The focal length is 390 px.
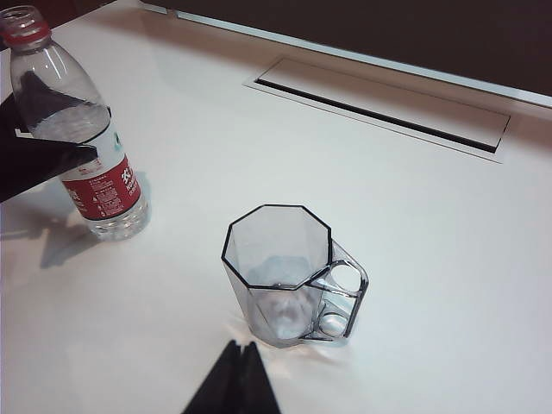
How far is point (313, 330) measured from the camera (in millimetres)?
327

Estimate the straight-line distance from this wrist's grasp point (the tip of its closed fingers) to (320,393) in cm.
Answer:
23.8

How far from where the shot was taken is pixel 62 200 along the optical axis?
0.464 meters

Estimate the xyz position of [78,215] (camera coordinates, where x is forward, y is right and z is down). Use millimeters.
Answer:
(447, -230, 11)

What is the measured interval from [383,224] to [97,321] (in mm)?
296

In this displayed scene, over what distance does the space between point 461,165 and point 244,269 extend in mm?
317

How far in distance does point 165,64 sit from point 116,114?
16.1 centimetres

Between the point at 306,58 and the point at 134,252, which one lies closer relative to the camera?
the point at 134,252

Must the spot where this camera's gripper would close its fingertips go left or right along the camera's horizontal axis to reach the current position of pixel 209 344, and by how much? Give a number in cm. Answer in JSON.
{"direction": "left", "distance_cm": 5.2}

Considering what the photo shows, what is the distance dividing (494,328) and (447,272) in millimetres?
62

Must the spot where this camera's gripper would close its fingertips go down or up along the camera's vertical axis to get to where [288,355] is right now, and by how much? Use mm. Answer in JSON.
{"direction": "down", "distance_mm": 87}

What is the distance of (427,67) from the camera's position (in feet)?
2.018

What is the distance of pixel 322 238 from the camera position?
11.76 inches

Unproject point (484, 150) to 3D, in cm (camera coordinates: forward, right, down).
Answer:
(50.4, 26.0, -7.1)

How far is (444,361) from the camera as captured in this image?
1.044 feet

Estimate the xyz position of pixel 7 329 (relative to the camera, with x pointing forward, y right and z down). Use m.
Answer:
(0.351, -0.245, 0.110)

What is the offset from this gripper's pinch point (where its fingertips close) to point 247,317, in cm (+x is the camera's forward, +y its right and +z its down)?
(21.9, -1.8, 5.3)

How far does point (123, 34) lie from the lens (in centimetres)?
79.1

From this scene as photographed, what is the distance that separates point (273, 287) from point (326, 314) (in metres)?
0.093

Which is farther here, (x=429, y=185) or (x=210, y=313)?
(x=429, y=185)

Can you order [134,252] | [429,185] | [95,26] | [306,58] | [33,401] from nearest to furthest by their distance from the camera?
[33,401] < [134,252] < [429,185] < [306,58] < [95,26]

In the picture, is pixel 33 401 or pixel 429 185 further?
pixel 429 185

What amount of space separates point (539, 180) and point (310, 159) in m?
0.270

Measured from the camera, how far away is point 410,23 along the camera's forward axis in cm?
57.7

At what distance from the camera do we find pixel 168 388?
31.1 centimetres

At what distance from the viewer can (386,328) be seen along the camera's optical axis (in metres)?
0.340

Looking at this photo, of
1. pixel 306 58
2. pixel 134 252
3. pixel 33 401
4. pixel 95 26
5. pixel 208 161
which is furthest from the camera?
pixel 95 26
